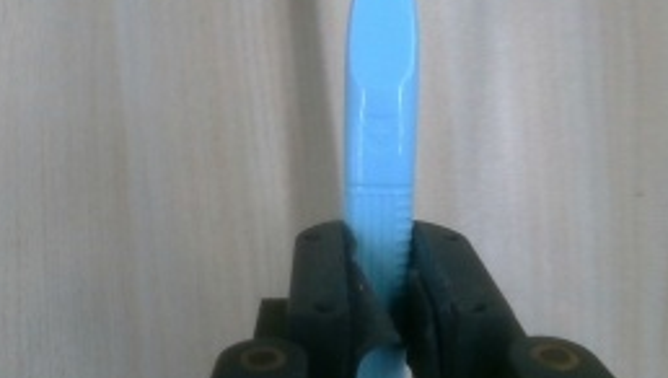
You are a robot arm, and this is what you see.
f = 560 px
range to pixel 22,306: 5.4 in
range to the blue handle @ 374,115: 3.3 in
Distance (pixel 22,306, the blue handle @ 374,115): 4.2 in
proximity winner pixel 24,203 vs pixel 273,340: pixel 273,340
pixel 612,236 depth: 5.7 in
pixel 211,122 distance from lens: 5.5 in
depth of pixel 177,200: 5.5 in
